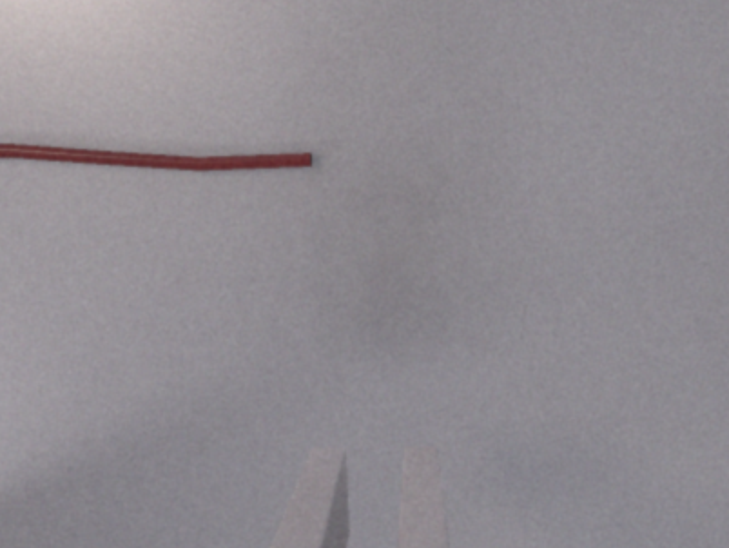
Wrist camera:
point (109, 314) sideways correction ... 7.5 cm to the left
fingertip plane to point (109, 314) ... 4.9 cm
point (211, 189) offset from gripper (L/R) ... 4.4 cm to the left
point (211, 189) offset from the jaw tips along pointing direction ... 5.0 cm
